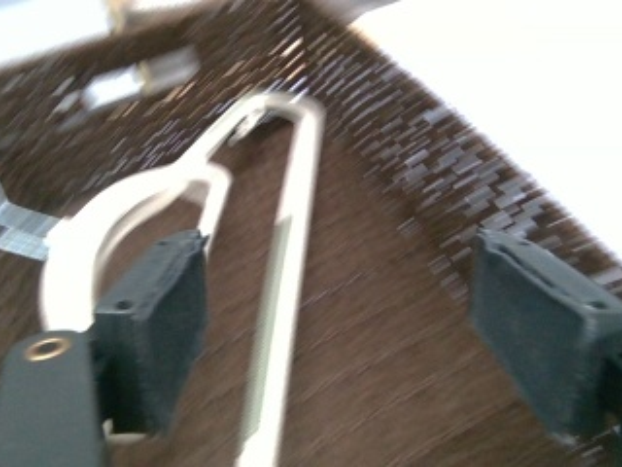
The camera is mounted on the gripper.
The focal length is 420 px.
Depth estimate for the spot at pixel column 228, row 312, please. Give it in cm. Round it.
28 cm

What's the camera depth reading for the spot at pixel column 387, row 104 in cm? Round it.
26 cm

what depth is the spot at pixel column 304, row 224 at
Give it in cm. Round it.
31 cm

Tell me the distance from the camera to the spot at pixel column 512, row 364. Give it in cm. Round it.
9 cm

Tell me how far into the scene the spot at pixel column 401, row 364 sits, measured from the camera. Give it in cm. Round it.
25 cm

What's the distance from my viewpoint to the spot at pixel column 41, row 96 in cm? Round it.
28 cm

